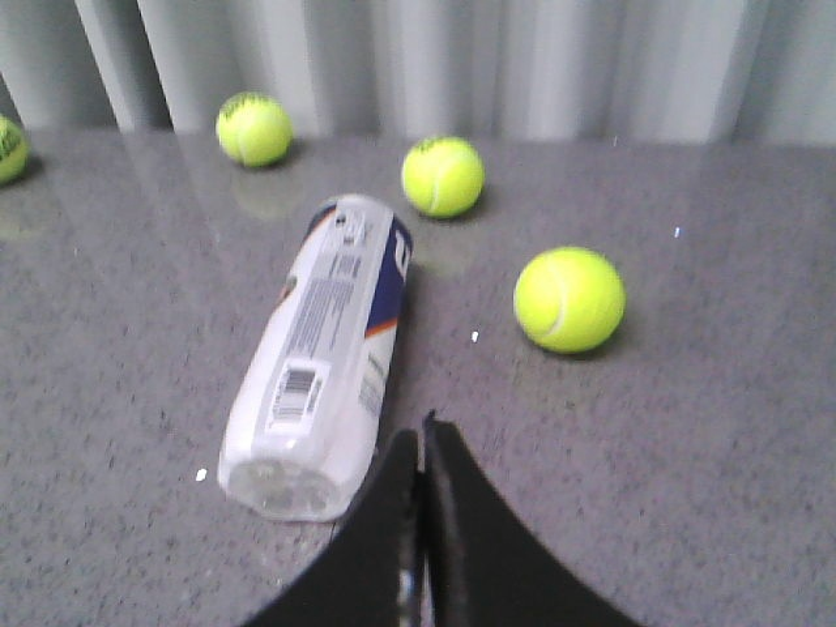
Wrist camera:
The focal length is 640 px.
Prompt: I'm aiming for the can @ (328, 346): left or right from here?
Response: The answer is left.

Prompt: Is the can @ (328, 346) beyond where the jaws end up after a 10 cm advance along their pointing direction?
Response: yes

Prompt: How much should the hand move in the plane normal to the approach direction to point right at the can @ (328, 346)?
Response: The gripper should go 4.8 cm left and 6.6 cm down.

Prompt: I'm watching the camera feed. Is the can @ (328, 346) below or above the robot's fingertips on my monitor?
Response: The can @ (328, 346) appears above the robot's fingertips in the camera image.

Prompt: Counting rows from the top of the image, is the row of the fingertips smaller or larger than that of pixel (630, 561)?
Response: The row number is smaller for the fingertips.

